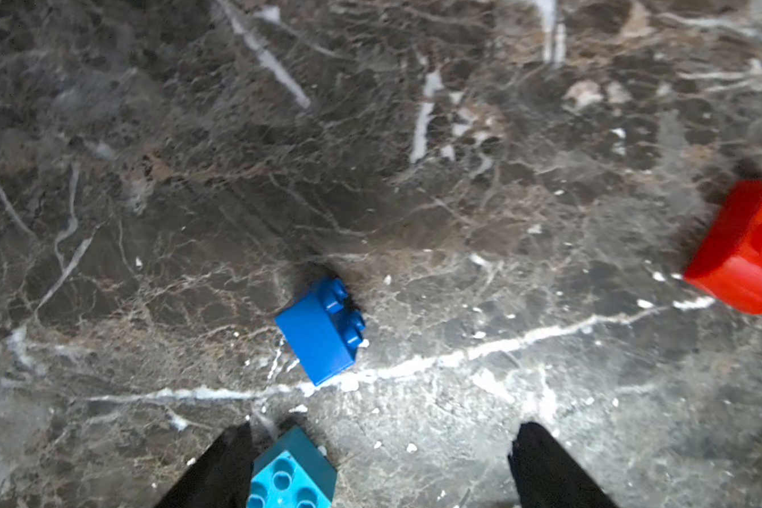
**Question:** Seen from the reverse side of a transparent slide of this photo, which side of the dark blue lego brick at (320, 324) is the small red four-stud plastic brick at (758, 260) on: right or left?
**Answer:** left

**Question:** Which direction of camera yaw, left or right, would take the small red four-stud plastic brick at (758, 260) farther from the middle of the image?
**Answer:** left

